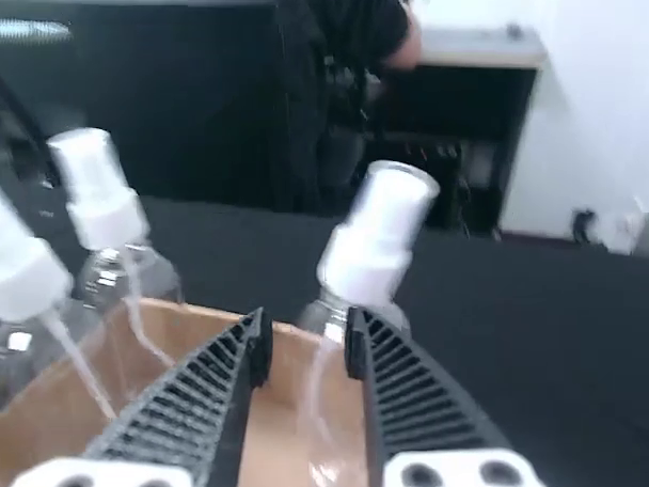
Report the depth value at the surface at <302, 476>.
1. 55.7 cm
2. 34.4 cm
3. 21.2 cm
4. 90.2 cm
3.
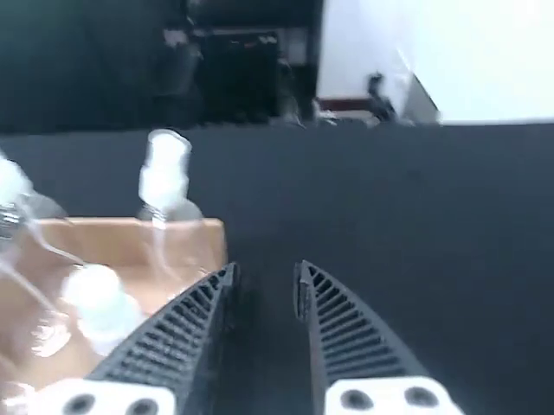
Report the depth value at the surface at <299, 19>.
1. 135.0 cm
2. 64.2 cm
1.
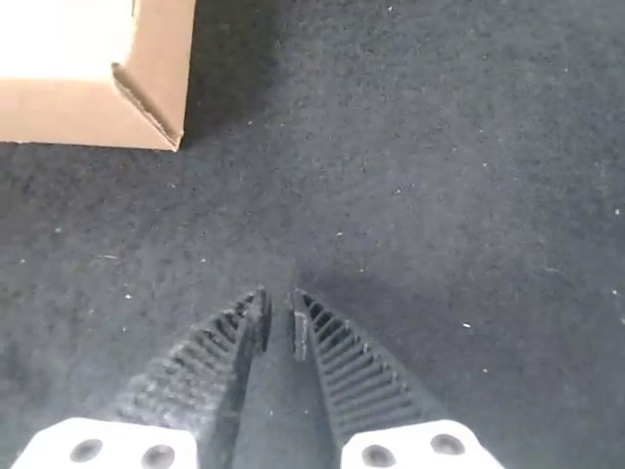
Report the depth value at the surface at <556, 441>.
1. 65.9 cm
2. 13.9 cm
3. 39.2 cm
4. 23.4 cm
2.
